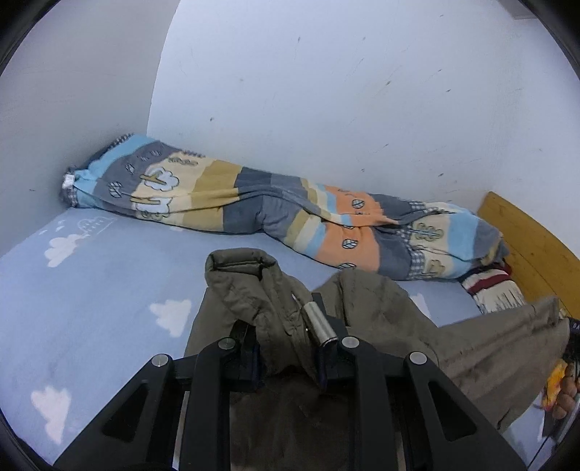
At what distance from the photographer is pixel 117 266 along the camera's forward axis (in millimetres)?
374

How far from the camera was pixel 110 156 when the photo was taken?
52.9cm

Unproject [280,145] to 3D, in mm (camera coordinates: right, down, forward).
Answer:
(-35, -426, 912)

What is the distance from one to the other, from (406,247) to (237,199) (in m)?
0.508

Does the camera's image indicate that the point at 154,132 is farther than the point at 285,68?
Yes

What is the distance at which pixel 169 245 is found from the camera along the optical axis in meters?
0.487

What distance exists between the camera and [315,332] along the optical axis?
0.264ft

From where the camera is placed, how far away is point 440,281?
0.661 meters

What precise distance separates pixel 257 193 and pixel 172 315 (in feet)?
1.201

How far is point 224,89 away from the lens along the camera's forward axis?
0.777m

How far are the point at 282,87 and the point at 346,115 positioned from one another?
0.988 ft

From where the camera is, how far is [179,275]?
1.367 feet

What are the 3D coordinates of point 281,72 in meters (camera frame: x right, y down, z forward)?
(-0.027, -0.713, 0.736)

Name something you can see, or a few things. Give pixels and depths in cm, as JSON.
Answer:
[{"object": "striped patchwork quilt", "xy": [275, 214], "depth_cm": 57.4}, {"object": "olive-brown padded jacket", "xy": [381, 319], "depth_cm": 27.9}, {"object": "white wall", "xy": [326, 90], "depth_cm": 77.2}, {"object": "light blue bed sheet", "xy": [108, 296], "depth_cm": 30.5}]

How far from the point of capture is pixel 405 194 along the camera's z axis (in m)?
0.991

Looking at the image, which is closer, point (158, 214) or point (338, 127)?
point (158, 214)

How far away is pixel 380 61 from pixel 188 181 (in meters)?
0.930

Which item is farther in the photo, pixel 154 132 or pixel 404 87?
pixel 154 132
